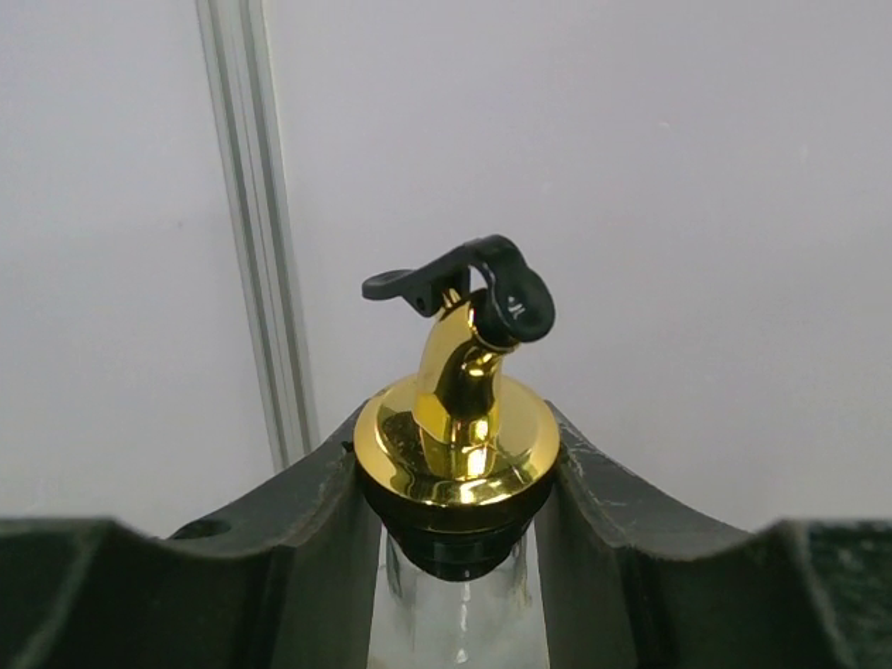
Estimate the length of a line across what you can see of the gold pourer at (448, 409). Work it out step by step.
Physical size: about 3.6 cm
Opposite edges: (361, 413), (546, 405)
Size in pixels = sqrt((546 - 361)^2 + (413 - 405)^2) = 185 px
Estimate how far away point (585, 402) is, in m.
0.403
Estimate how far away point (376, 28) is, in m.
0.380
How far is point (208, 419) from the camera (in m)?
0.460
